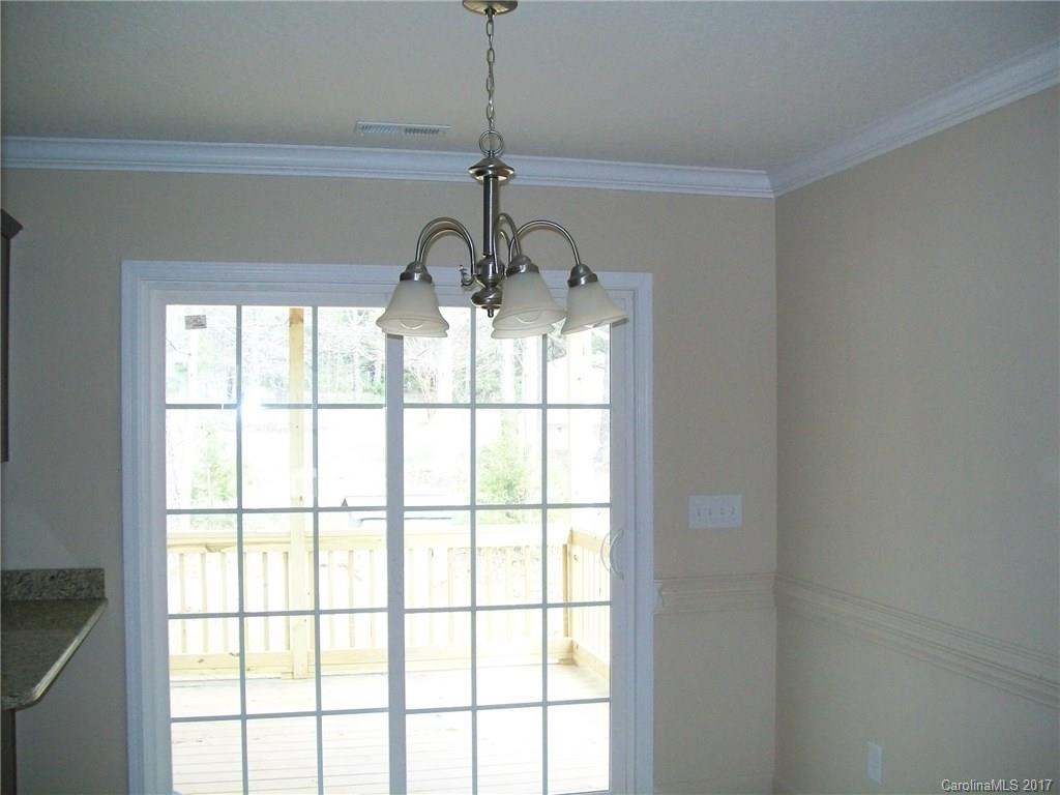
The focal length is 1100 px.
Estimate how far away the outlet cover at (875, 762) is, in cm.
348.4
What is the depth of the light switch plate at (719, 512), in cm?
414.4
